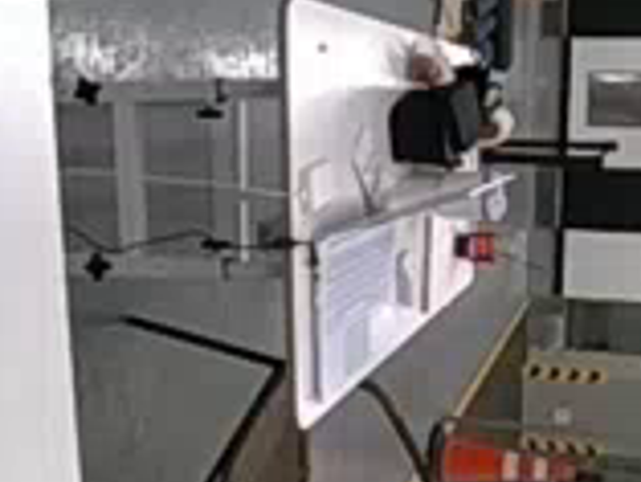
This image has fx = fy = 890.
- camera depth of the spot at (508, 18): 590.8 cm.
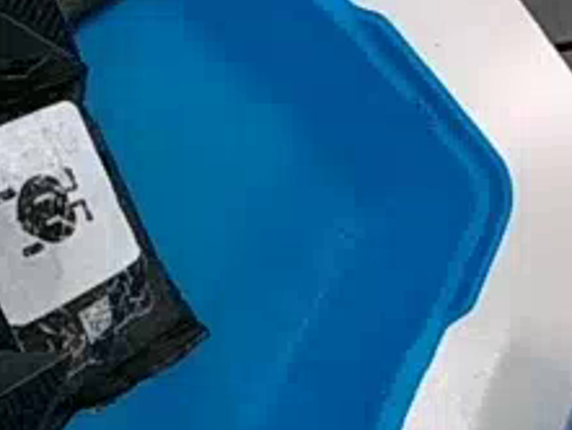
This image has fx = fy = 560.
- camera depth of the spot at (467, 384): 37.0 cm.
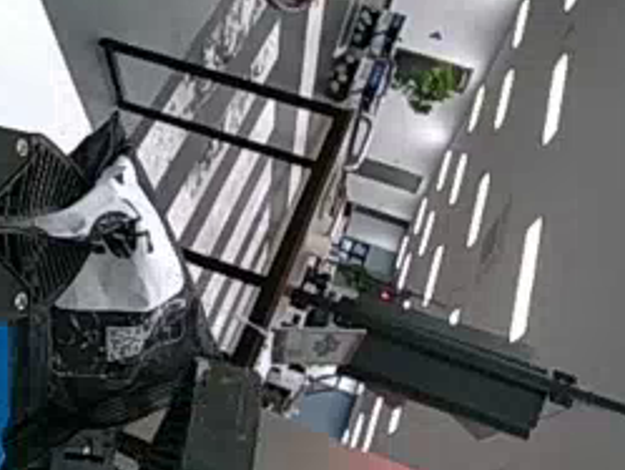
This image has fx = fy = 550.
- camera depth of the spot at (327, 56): 709.1 cm.
